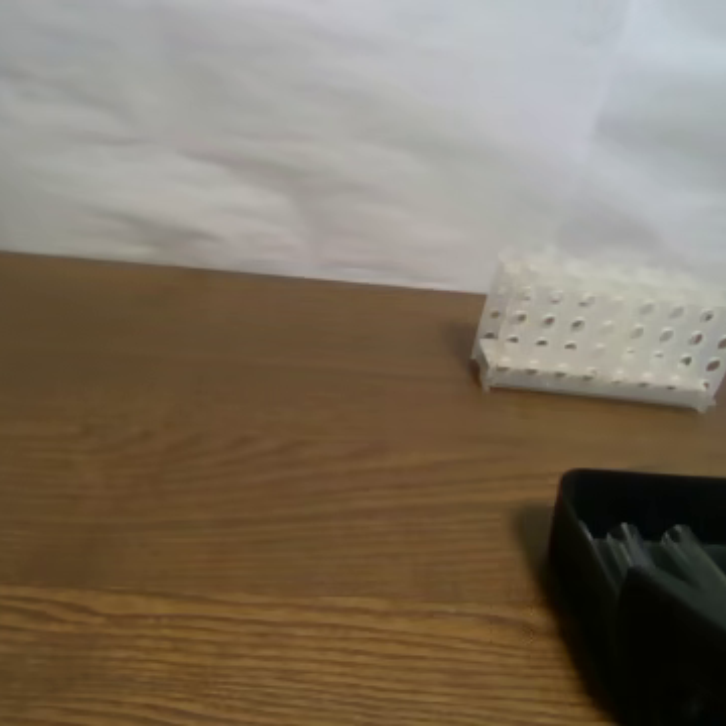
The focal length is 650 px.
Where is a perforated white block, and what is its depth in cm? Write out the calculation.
Location: (593, 331)
Edges: (606, 396), (619, 270)
Apparent size = √((619 - 606)² + (396 - 270)²) = 127 px
Real size ≈ 9.4 cm
Depth = focal length · real size / apparent size = 650 · 9.4 / 127 = 48.1 cm
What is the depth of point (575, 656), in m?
0.30
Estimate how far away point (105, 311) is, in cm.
53.0
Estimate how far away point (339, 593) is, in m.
0.31
